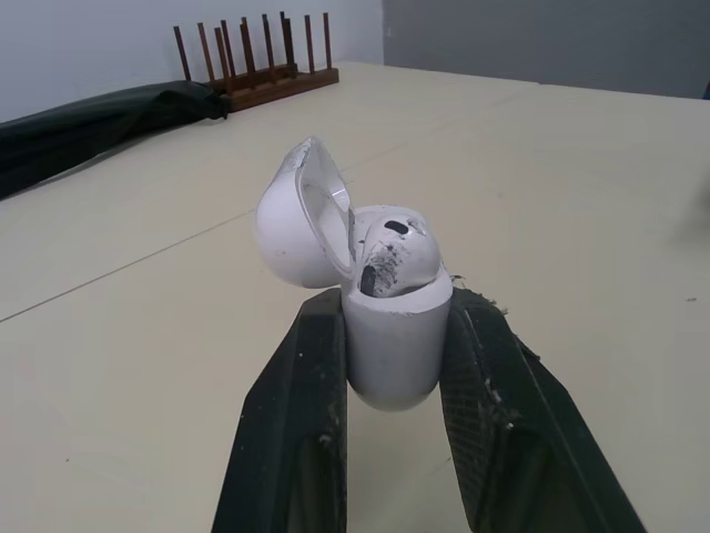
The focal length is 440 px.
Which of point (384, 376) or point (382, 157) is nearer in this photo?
point (384, 376)

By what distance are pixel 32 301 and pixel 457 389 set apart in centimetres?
26.8

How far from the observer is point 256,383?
2.63 inches

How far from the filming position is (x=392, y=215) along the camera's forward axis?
0.078 m

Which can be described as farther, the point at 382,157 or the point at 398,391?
the point at 382,157

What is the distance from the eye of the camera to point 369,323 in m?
0.074

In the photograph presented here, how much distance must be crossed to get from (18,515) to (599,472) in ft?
0.579

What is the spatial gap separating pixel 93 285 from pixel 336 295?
0.761 feet

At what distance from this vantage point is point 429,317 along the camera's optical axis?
0.244 ft

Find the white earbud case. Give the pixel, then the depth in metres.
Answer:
[391,315], 0.072 metres

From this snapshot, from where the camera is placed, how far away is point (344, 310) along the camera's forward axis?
7.8 centimetres

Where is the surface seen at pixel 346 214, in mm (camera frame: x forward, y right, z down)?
(82, -2, -10)

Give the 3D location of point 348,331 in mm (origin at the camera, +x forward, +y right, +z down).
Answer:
(78, -1, 11)

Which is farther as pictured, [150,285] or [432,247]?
[150,285]

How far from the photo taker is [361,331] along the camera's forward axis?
76mm

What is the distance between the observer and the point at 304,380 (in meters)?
0.064

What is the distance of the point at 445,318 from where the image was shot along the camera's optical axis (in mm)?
77

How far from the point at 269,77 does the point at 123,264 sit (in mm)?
461
